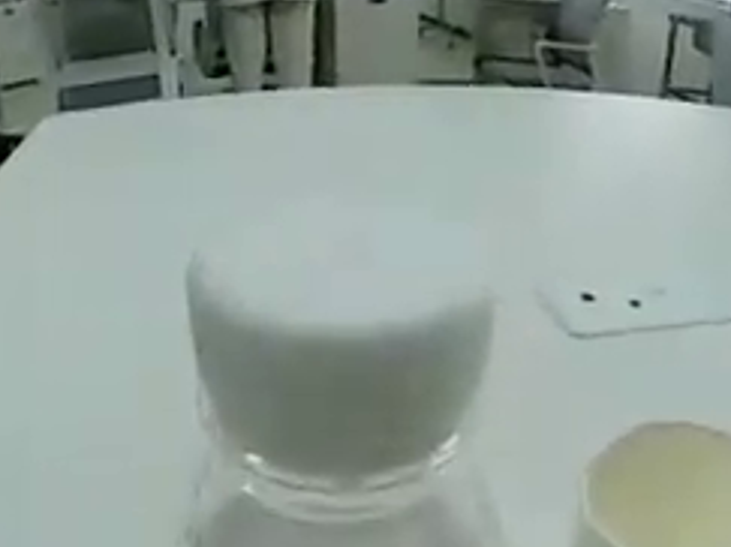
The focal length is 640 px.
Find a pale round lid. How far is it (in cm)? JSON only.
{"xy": [341, 320], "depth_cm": 5.9}
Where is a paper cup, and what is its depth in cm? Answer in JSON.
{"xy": [690, 539], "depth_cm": 15.4}
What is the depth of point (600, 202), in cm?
51.7
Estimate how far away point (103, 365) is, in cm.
33.1
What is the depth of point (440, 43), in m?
2.970
